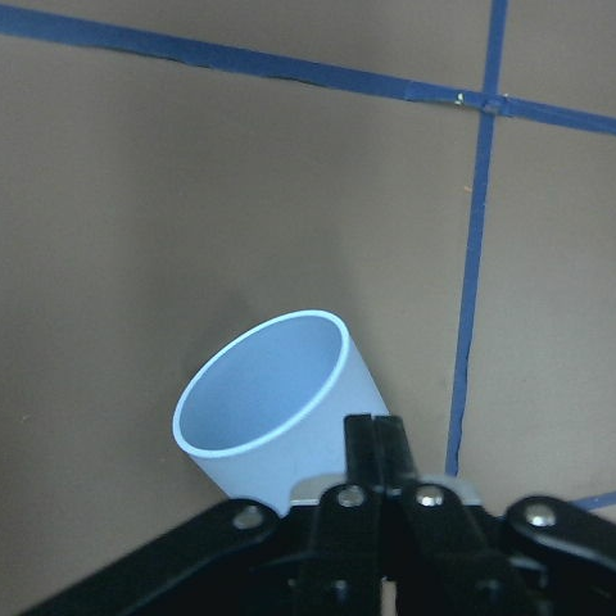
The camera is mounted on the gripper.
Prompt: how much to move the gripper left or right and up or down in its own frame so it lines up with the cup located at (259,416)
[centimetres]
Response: Left: 4.1 cm; down: 2.1 cm.

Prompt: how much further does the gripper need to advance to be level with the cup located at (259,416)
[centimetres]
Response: Approx. 7.4 cm.

